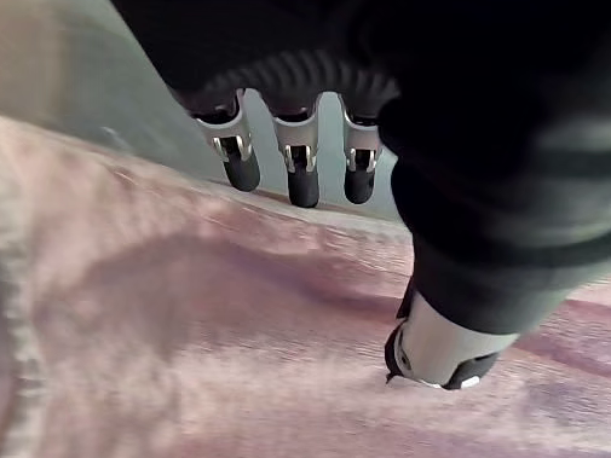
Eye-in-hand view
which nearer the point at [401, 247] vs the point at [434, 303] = The point at [434, 303].
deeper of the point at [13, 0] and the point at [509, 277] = The point at [13, 0].
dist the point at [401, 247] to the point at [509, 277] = 15.0 cm.
